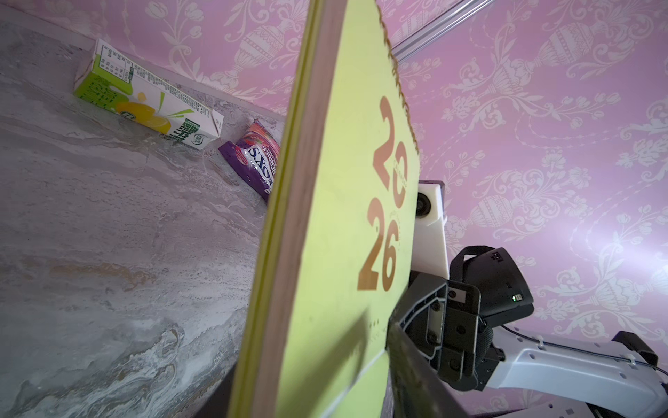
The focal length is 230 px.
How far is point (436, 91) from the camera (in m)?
0.65
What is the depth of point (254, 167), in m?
0.39
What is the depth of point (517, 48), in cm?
57.8
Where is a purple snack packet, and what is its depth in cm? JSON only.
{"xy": [251, 155], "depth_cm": 39.0}
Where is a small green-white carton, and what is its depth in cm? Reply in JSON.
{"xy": [112, 83], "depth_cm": 22.9}
